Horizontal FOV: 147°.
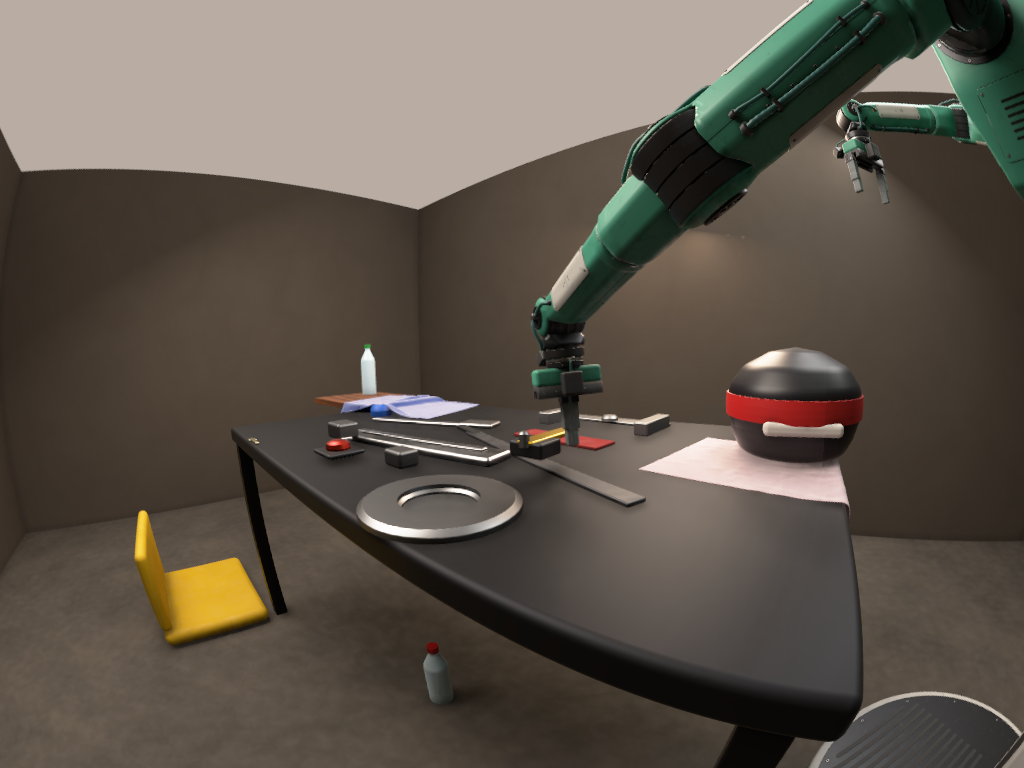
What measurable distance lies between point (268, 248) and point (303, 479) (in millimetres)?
2646

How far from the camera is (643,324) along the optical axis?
2.244 metres

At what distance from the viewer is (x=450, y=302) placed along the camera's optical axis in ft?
10.927

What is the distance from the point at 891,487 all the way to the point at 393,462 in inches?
89.35

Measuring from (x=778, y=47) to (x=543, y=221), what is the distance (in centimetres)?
258.8

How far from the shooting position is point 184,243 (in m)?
2.004

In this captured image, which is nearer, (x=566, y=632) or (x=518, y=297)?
(x=566, y=632)

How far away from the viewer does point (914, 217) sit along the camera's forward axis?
3.711 feet

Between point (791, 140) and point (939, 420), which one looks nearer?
point (791, 140)

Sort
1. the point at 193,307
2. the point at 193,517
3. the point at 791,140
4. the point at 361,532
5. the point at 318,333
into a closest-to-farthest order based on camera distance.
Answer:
the point at 791,140 → the point at 361,532 → the point at 193,517 → the point at 193,307 → the point at 318,333

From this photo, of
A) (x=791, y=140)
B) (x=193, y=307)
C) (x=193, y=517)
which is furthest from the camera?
(x=193, y=307)

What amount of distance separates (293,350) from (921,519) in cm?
419.6

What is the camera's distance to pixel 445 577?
0.369m

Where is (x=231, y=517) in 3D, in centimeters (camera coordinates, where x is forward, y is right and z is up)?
(203.9, -180.9, -86.1)

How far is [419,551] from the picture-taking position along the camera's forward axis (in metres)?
0.412

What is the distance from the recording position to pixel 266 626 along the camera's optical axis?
1.107m

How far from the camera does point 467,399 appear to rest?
129.13 inches

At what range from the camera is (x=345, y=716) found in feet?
2.524

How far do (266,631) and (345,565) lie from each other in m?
0.588

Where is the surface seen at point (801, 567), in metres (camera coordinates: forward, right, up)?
(0.298, 0.291, -0.184)

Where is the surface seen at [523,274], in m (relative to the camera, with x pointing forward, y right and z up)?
(2.796, 0.082, 0.785)

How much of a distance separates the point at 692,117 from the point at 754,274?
6.253 ft
